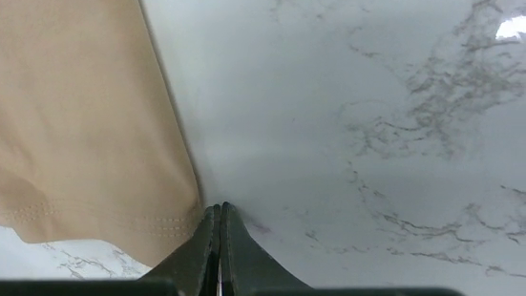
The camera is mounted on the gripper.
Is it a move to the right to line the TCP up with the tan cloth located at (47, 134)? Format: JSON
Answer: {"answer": false}
